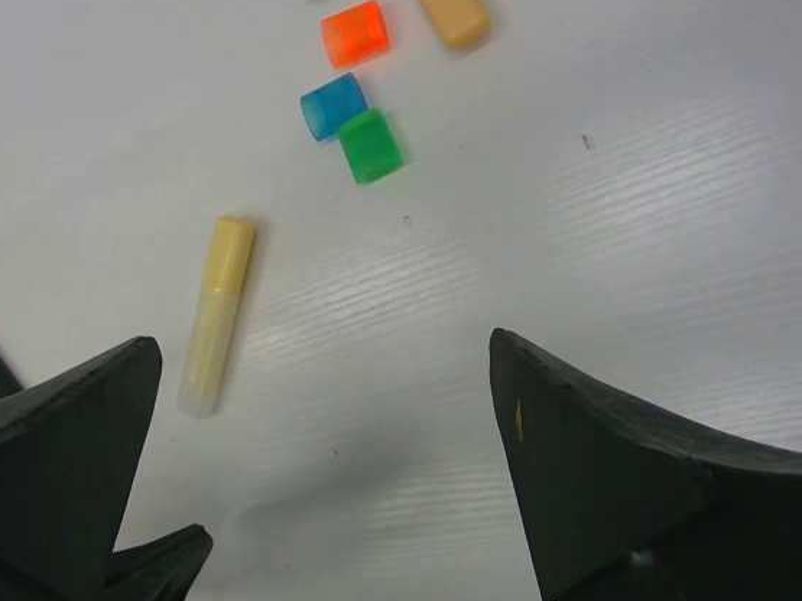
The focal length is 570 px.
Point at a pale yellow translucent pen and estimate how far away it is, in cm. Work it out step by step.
Position in the image: (231, 243)
Endpoints: (192, 415), (237, 218)
Size in pixels = √((237 − 192)² + (415 − 218)²) = 202 px
Actual size ≈ 11.9 cm
Depth = focal length × actual size ÷ size in pixels = 570 × 11.9 ÷ 202 = 33.6 cm
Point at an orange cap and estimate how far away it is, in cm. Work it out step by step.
Position in the image: (357, 31)
Endpoints: (326, 46), (383, 23)
Size in pixels = √((383 − 326)² + (46 − 23)²) = 61 px
Actual size ≈ 3.2 cm
Depth = focal length × actual size ÷ size in pixels = 570 × 3.2 ÷ 61 = 29.9 cm
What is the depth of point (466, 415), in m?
0.280
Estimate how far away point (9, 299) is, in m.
0.407
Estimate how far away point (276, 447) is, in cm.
32.1
